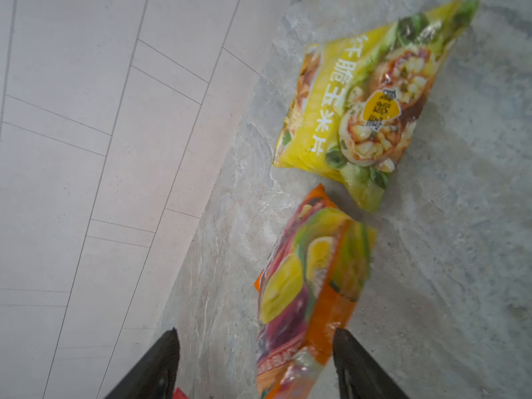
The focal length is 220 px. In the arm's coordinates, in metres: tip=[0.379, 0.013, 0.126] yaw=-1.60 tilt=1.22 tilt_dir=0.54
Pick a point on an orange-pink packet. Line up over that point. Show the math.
Orange-pink packet: at (310, 293)
Where the gripper would land: (387, 336)
Gap right in the picture ≈ -0.006 m
Gap up in the picture ≈ 0.022 m
Picture right, in the arm's axes = (cos(yaw), sin(yaw)) = (cos(-1.60), sin(-1.60)) = (-0.029, -1.000)
Picture up, in the arm's axes = (-sin(yaw), cos(yaw)) = (1.000, -0.029)
Move = gap right * picture right + gap up * picture up = -0.006 * (-0.029, -1.000) + 0.022 * (1.000, -0.029) = (0.022, 0.005) m
Target = tip + move = (0.379, 0.013) + (0.022, 0.005) = (0.401, 0.018) m
Length of the move = sqrt(0.022^2 + 0.005^2) = 0.023 m
Lined up to begin with (within 0.02 m)? 0.023 >= 0.02, so no
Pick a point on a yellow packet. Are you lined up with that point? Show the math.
Yellow packet: at (361, 114)
Where the gripper would land: (387, 336)
Gap right in the picture ≈ 0.035 m (measured parallel to the ground, though from here the point appears left of the landing spot)
Gap up in the picture ≈ 0.140 m
Picture right, in the arm's axes = (cos(yaw), sin(yaw)) = (cos(-1.60), sin(-1.60)) = (-0.029, -1.000)
Picture up, in the arm's axes = (-sin(yaw), cos(yaw)) = (1.000, -0.029)
Move = gap right * picture right + gap up * picture up = 0.035 * (-0.029, -1.000) + 0.140 * (1.000, -0.029) = (0.139, -0.039) m
Target = tip + move = (0.379, 0.013) + (0.139, -0.039) = (0.518, -0.026) m
Length of the move = sqrt(0.139^2 + (-0.039)^2) = 0.144 m
Lined up (within 0.02 m)? 0.144 >= 0.02, so no
